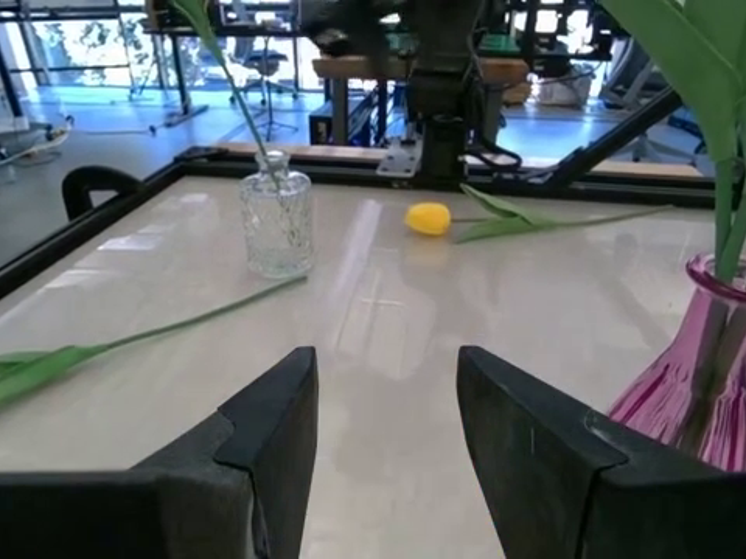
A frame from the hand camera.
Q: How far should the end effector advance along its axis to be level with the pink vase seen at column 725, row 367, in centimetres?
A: 6.4 centimetres
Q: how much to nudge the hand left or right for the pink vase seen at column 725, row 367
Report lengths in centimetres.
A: 12.9 centimetres right
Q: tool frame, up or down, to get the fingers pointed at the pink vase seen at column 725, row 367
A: down
